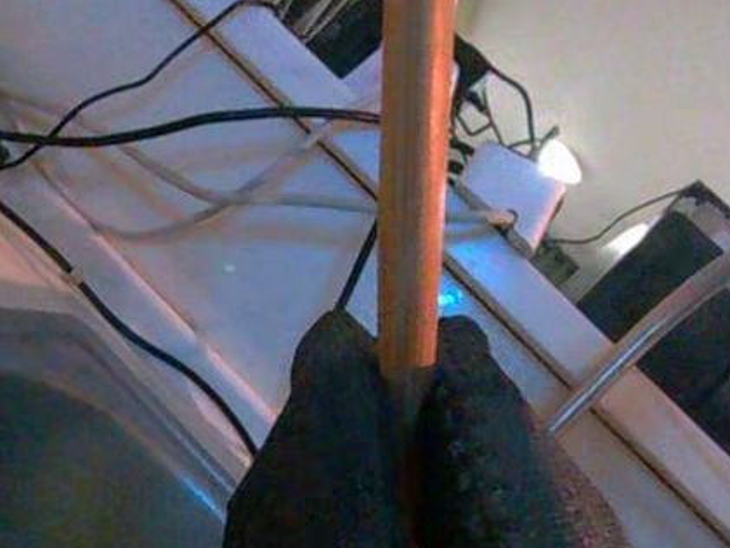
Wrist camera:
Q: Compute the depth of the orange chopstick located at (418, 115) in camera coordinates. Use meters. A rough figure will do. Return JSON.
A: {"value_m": 0.08}
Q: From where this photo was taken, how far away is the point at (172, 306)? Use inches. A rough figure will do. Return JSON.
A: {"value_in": 20}
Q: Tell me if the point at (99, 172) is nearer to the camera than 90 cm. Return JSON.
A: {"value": true}
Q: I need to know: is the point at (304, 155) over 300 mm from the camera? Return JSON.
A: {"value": true}
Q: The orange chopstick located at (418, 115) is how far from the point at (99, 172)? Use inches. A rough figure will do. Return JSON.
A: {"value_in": 19}
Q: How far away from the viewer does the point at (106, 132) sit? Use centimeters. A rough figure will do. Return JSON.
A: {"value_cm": 51}
